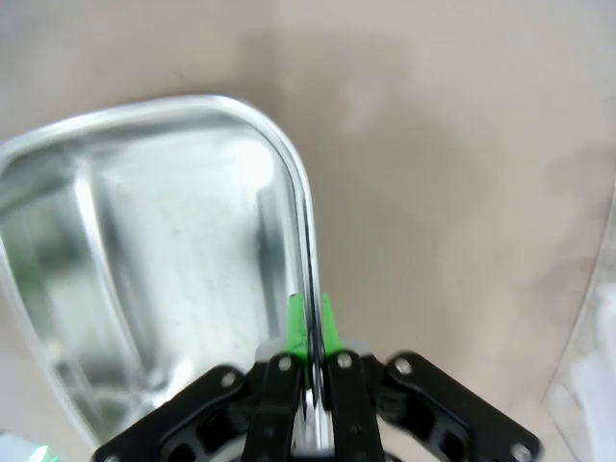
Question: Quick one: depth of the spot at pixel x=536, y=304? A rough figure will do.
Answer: around 20cm

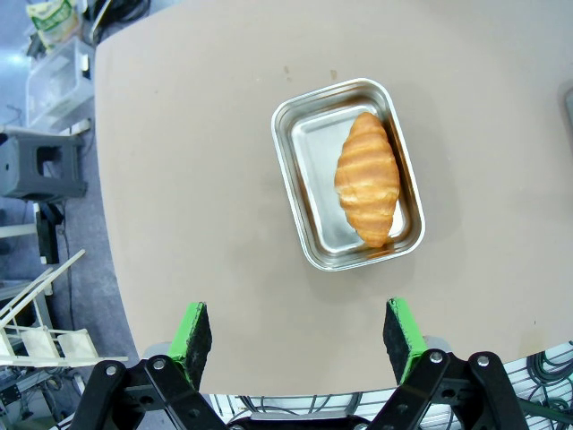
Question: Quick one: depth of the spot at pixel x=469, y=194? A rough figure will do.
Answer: around 34cm

